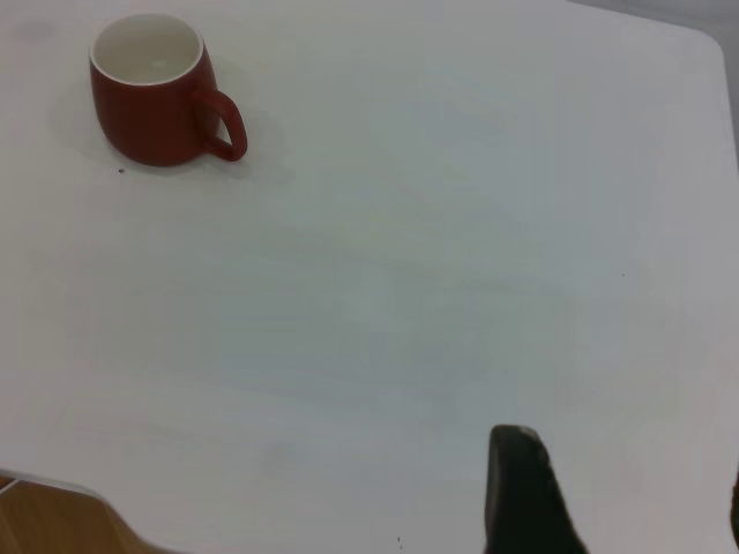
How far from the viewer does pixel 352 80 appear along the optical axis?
2.142 feet

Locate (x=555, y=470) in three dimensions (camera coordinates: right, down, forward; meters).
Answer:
(0.132, 0.128, 0.482)

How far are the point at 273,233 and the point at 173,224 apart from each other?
78 mm

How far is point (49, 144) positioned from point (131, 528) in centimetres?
32.4

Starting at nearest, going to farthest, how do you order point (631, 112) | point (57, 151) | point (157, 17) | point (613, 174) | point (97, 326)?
point (97, 326), point (157, 17), point (57, 151), point (613, 174), point (631, 112)

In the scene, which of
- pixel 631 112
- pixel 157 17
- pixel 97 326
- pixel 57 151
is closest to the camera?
pixel 97 326

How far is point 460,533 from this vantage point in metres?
0.455

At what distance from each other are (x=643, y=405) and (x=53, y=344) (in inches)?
16.64

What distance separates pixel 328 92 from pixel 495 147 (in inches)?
6.28

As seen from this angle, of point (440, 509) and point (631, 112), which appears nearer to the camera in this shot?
point (440, 509)

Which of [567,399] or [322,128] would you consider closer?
[567,399]

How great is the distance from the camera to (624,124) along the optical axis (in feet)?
2.147

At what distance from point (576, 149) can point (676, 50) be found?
0.609 ft

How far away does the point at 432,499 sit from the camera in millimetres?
465

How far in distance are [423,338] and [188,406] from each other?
17.5 centimetres

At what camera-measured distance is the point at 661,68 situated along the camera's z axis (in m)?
0.697

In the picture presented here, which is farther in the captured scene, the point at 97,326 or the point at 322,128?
the point at 322,128

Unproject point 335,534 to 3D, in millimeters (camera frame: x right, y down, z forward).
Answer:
(-18, 160, 448)

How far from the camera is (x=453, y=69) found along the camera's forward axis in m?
0.671

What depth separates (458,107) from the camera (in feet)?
2.121

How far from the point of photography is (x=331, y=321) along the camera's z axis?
525mm

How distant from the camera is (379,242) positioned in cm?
56.4

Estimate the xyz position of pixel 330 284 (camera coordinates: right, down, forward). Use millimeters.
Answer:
(-25, 1, 540)
